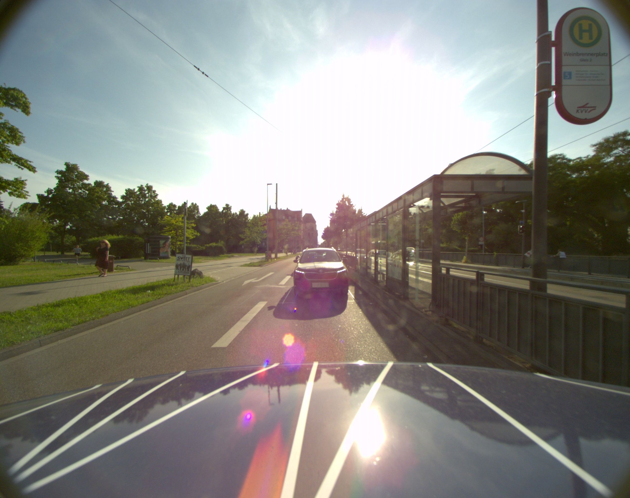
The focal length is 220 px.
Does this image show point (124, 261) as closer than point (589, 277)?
No

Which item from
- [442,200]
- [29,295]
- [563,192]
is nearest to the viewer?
[442,200]

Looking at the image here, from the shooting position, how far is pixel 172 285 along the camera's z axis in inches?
354

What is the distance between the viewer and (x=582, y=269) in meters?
11.7

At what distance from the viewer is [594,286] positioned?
29.2 feet

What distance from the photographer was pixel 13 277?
35.7 ft

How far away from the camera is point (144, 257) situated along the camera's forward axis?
80.4ft

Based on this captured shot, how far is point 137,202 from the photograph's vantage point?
41306mm

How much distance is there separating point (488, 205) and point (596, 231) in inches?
1136

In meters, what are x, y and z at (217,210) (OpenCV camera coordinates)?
(-25.13, -10.31, 56.42)

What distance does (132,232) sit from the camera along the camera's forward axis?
130 feet

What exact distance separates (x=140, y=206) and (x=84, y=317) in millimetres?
45786

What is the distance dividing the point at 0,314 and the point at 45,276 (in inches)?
345

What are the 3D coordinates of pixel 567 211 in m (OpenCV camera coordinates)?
(23.33, -3.68, 20.51)

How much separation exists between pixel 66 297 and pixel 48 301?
1.64 ft

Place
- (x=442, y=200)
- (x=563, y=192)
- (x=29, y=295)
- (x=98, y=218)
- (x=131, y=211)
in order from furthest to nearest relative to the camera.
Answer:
1. (x=131, y=211)
2. (x=98, y=218)
3. (x=563, y=192)
4. (x=29, y=295)
5. (x=442, y=200)

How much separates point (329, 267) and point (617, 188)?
1042 inches

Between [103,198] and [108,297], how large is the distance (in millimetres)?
42842

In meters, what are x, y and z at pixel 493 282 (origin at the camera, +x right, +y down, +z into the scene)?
(8.96, 1.56, 11.18)

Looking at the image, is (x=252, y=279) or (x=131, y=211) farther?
(x=131, y=211)

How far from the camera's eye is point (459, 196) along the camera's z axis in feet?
13.0

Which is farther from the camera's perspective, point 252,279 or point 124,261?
point 124,261

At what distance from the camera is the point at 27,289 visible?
7.88m
